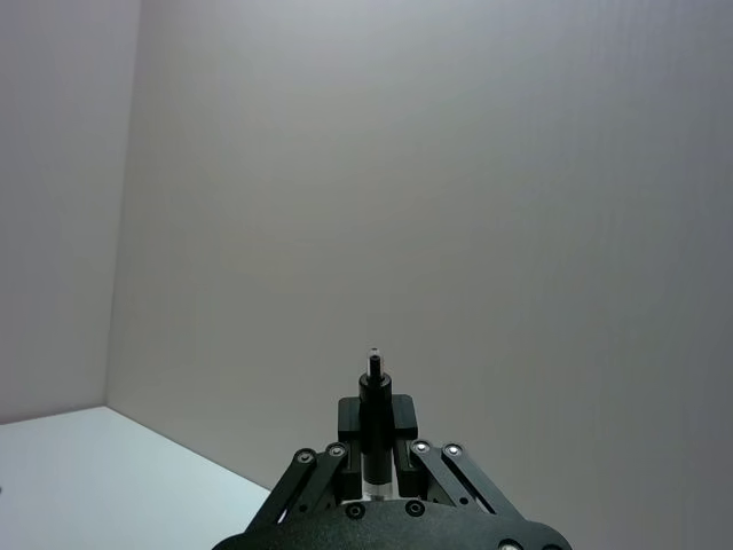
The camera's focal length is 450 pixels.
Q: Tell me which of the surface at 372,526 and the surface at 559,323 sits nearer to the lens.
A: surface at 372,526
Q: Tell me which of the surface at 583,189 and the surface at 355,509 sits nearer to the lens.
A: surface at 355,509
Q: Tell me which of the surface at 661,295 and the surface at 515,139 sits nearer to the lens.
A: surface at 661,295
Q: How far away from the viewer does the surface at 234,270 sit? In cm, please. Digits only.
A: 59.9
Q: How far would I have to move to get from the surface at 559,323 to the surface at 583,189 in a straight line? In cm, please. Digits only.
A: 11.9
